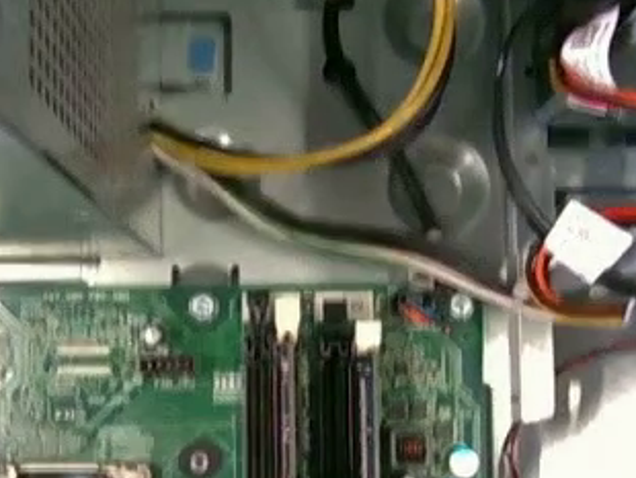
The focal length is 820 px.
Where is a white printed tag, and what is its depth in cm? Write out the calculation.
Pixel: (585, 243)
Edges: (556, 223), (614, 262)
Apparent size = sqrt((614 - 556)^2 + (262 - 223)^2) = 70 px
Physical size ≈ 1.3 cm
Distance = focal length * physical size / apparent size = 820 * 1.3 / 70 = 15.2 cm
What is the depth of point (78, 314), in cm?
23.2
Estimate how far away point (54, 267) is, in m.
0.24
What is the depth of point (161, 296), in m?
0.23
